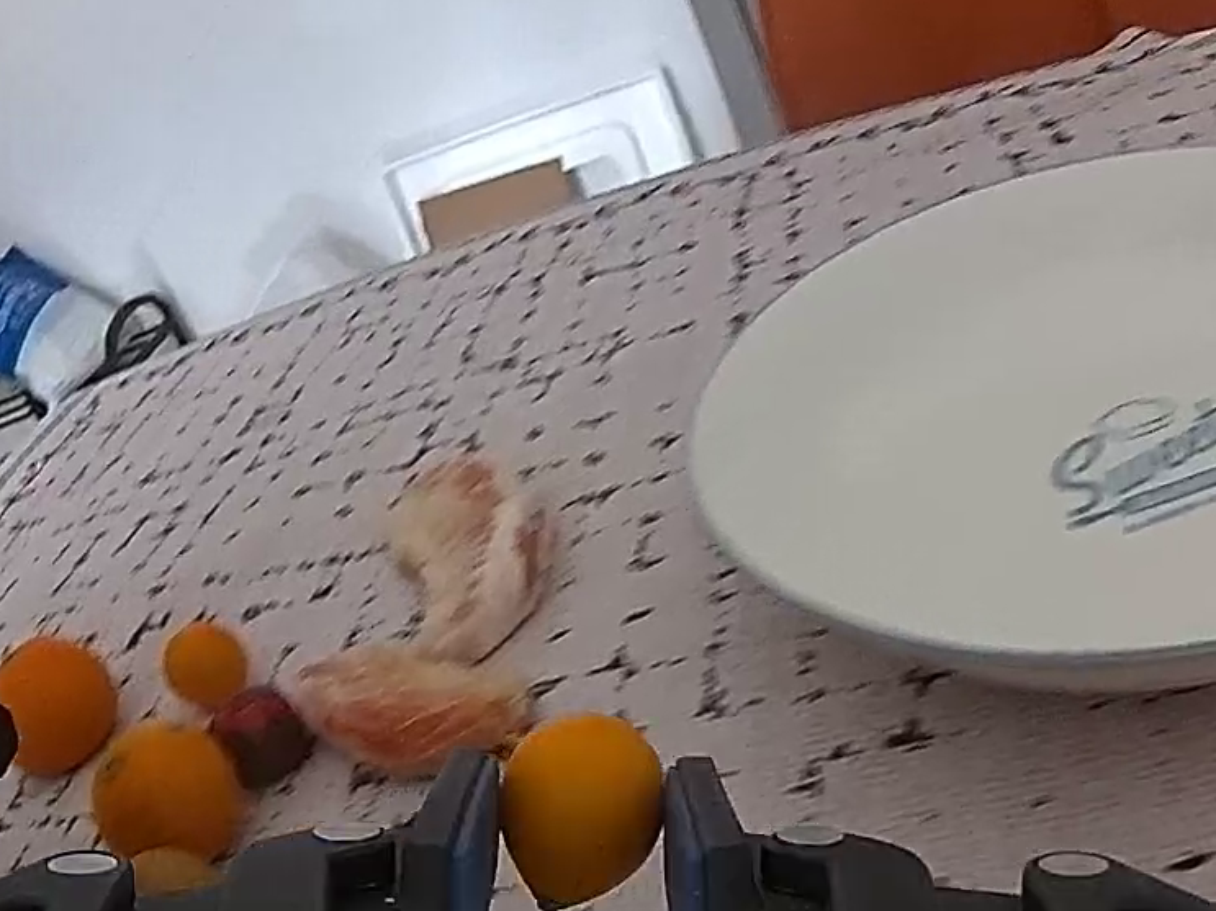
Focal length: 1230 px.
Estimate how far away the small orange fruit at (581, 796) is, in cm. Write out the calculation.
Physical span ~ 2.1 cm
Opposite edges: (581, 713), (581, 903)
Span in pixels = 903 - 713 = 190 px
Distance = focal length * physical span / span in pixels = 1230 * 2.1 / 190 = 13.6 cm
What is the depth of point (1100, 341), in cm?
29.7
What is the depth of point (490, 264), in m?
0.571
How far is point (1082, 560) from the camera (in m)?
0.240
